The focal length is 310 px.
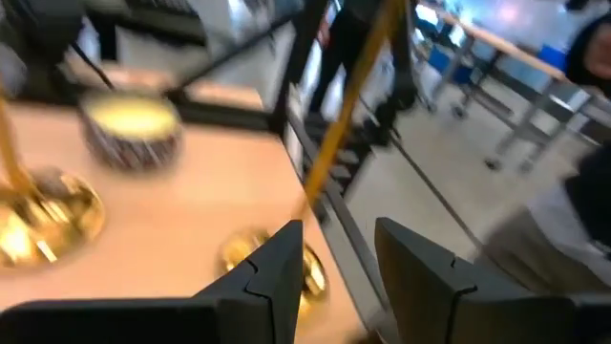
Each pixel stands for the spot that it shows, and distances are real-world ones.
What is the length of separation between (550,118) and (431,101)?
4.241ft

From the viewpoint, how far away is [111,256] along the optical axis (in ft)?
0.538

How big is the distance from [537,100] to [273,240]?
3.935 m

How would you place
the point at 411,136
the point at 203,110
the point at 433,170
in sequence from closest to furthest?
the point at 203,110
the point at 433,170
the point at 411,136

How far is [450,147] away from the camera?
10.424 ft

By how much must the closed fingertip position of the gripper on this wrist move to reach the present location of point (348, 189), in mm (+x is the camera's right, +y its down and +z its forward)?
(88, 17, 637)

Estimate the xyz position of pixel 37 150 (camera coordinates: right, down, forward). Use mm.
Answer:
(-183, -16, 206)

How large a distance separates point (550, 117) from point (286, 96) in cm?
386.9

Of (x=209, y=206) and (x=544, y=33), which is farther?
(x=544, y=33)

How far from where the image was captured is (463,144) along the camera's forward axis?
3.353 metres

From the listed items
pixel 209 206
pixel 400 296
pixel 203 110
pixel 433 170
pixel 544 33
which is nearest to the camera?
pixel 400 296

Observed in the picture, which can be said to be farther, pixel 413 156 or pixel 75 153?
pixel 413 156

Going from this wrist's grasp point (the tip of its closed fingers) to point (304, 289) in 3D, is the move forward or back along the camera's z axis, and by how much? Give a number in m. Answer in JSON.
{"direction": "forward", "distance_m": 0.074}

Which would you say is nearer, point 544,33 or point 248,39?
point 248,39

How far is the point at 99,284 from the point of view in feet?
0.498

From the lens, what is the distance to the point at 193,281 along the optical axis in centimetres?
16.7

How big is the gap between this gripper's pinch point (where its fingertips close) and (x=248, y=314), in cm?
6.6

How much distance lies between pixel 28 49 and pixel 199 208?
410 millimetres

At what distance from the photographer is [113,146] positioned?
0.196 metres

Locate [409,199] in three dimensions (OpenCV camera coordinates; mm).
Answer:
(727, 177, 2223)

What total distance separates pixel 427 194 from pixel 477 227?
16.35 inches

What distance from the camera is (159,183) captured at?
0.214 m

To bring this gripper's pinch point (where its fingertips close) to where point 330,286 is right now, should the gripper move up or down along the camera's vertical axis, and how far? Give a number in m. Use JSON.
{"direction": "down", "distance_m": 0.052}

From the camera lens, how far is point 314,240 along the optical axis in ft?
0.731

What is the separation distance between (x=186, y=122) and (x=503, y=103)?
406.4 centimetres

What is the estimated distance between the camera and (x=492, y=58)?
3.619m

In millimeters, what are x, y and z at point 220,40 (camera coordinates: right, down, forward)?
(-217, -330, 759)
